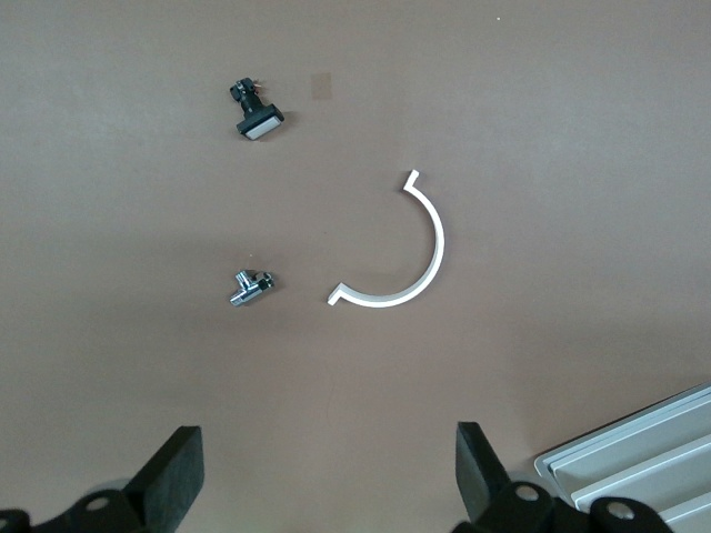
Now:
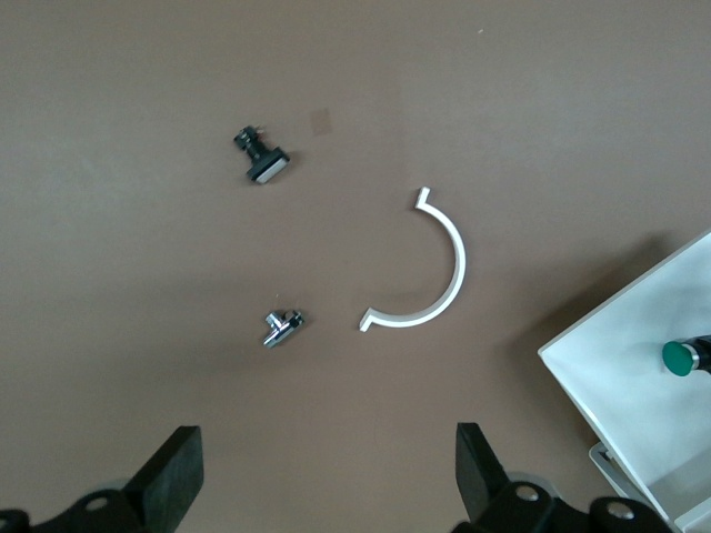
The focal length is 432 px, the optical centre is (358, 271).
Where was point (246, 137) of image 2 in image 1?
[242, 88]
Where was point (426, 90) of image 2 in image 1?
[432, 71]
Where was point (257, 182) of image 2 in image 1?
[246, 137]
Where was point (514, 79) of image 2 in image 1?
[524, 74]
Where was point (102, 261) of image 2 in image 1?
[80, 192]
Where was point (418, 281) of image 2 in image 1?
[393, 264]
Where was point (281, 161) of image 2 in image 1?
[274, 119]
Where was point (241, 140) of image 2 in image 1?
[237, 91]
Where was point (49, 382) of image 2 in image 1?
[11, 304]
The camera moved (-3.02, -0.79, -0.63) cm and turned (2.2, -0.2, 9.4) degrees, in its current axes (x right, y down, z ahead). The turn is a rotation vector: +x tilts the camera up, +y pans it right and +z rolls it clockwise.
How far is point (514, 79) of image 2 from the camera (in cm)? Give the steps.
Match in image 1: (524, 74)
Lens distortion: small
Without the rotation = (524, 74) rotated by (-2.2, 0.2, -9.4) degrees = (490, 69)
Shift in x = 490 - 514 = -24 px
Pixels from centre = 490 - 358 = 132 px
Depth = (focal length · move right - pixels from centre · move ahead) / shift = (432 · (-3.02) - 132 · (-0.63)) / (-24) = (-1304.64 - (-83.16)) / (-24) = -1221.48 / (-24) = 50.9 cm
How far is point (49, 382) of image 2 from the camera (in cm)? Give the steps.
Match in image 1: (11, 304)
Lens distortion: small
Without the rotation = (11, 304) rotated by (-2.2, 0.2, -9.4) degrees = (23, 377)
Shift in x = 23 - 49 = -26 px
Pixels from centre = 23 - 358 = -335 px
Depth = (focal length · move right - pixels from centre · move ahead) / shift = (432 · (-3.02) - (-335) · (-0.63)) / (-26) = (-1304.64 - 211.05) / (-26) = -1515.69 / (-26) = 58.3 cm
